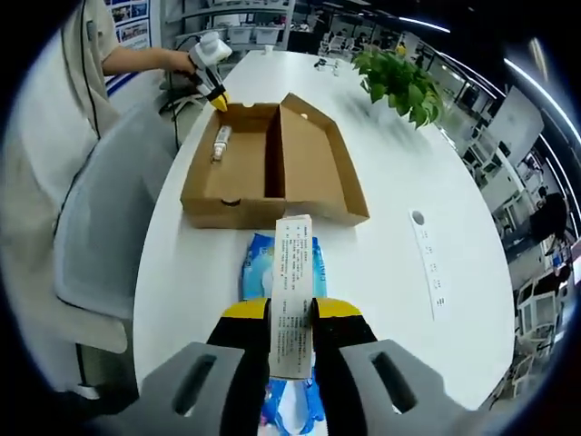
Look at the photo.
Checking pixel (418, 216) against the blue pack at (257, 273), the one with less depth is the blue pack at (257, 273).
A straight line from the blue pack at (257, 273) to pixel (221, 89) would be 40.6 centimetres long.
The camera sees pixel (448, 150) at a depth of 67.8 centimetres.
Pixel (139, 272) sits 24.9 centimetres from the camera.
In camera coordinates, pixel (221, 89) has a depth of 35.6 centimetres.
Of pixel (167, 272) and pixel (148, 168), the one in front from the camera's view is pixel (167, 272).
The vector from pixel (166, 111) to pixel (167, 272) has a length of 247.4 centimetres.
